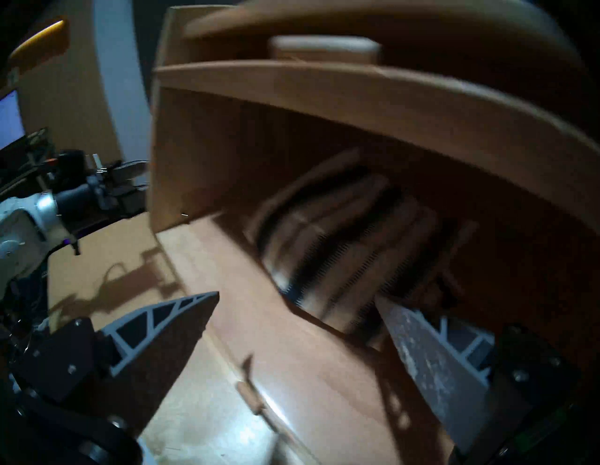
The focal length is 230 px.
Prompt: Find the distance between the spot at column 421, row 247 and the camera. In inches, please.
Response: 6.2

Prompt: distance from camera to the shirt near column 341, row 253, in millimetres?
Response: 163

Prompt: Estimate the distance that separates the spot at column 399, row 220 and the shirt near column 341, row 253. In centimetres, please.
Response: 5.6

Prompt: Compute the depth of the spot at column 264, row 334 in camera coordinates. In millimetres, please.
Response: 171

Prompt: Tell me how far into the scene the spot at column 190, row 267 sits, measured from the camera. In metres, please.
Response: 0.221

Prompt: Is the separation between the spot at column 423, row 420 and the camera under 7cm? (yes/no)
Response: no

